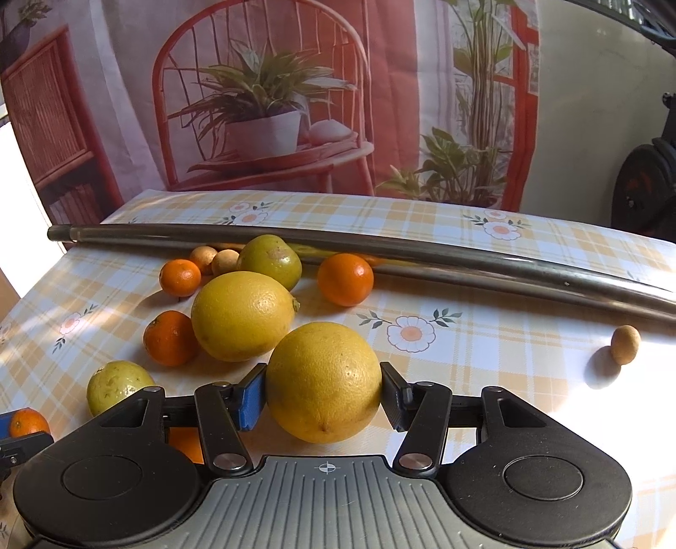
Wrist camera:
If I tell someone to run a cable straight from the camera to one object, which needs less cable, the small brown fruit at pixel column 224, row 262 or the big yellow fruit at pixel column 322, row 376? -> the big yellow fruit
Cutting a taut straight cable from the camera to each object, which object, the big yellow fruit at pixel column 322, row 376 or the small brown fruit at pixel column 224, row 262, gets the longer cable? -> the small brown fruit
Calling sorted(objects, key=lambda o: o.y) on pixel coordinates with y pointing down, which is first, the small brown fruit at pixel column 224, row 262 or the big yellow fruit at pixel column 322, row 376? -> the small brown fruit
